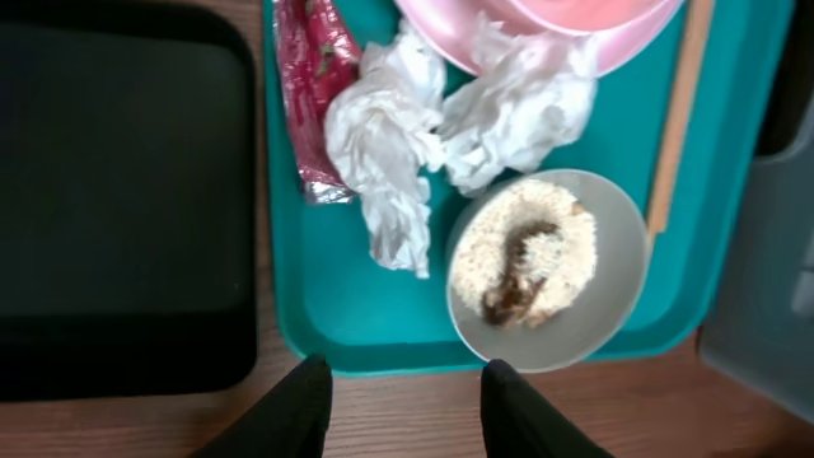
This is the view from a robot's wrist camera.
Tool tip up/down in camera frame to the red wrapper = up
fingertips to the small white bowl at (543, 349) along approach axis (mm) = 126
gripper approach distance the red wrapper (mm) = 138
forward gripper travel left to the teal tray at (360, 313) (mm) = 141
